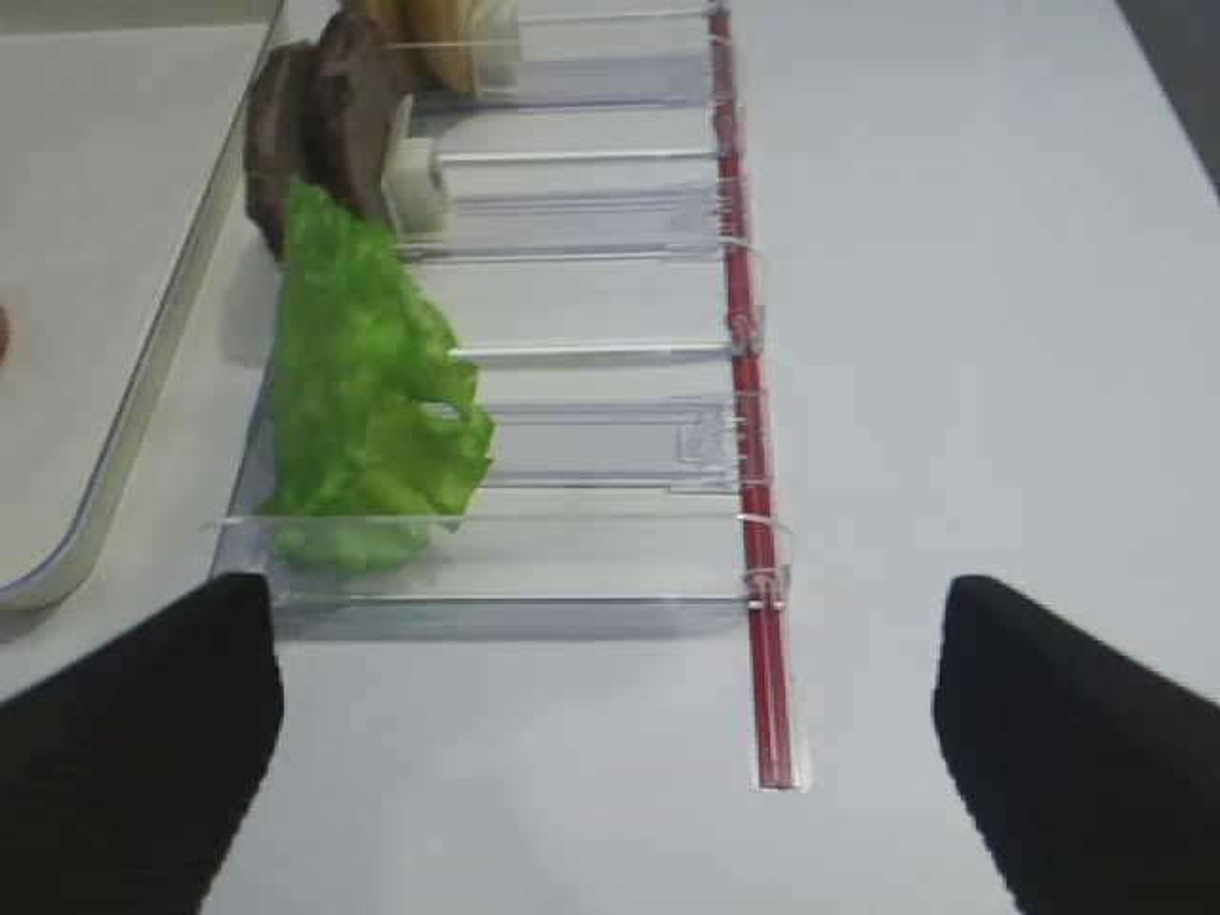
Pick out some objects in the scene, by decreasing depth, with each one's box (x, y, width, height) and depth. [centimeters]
white tray: [0, 0, 280, 610]; 44.9 cm
brown burger patty: [307, 10, 97, 215]; 33.7 cm
brown burger patty: [244, 42, 76, 217]; 31.6 cm
green lettuce leaf: [259, 179, 235, 397]; 28.3 cm

